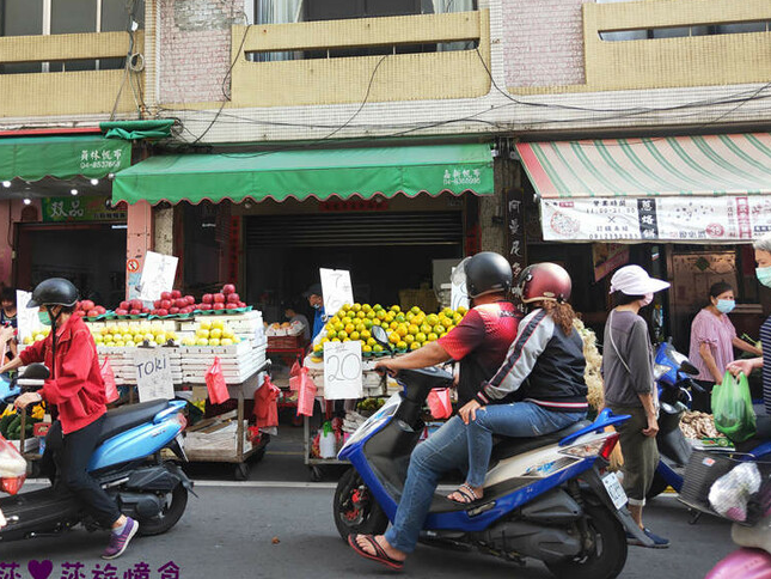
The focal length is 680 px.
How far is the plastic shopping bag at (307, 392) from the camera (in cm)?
497.7
